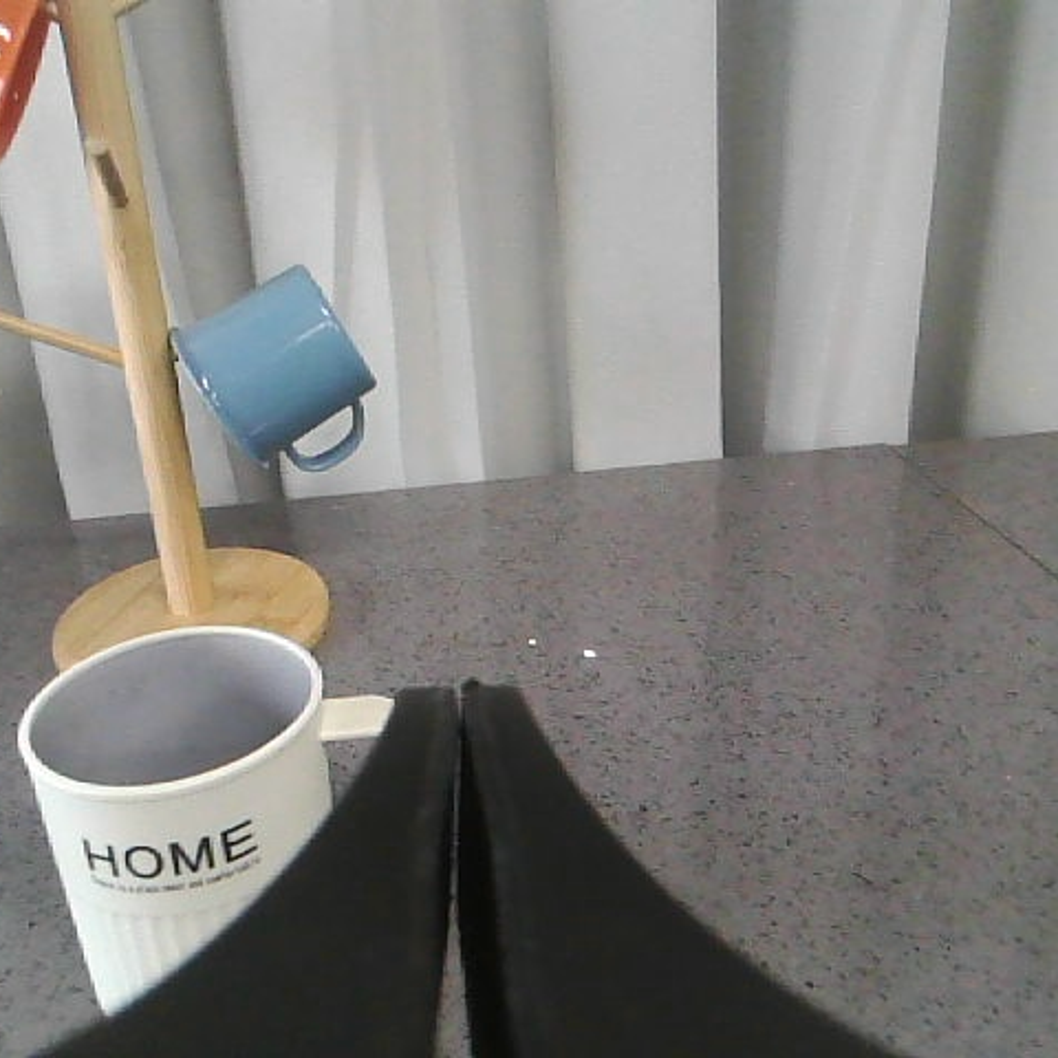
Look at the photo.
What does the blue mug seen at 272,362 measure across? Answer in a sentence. That'd be about 6.6 cm.
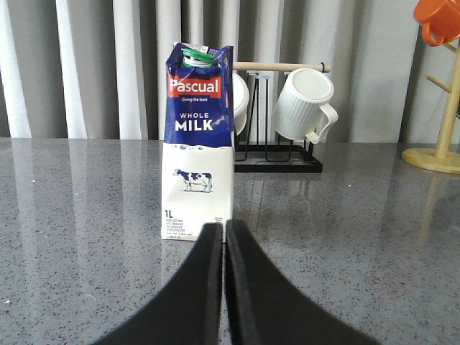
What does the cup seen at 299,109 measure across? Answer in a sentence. That'd be about 9.5 cm.
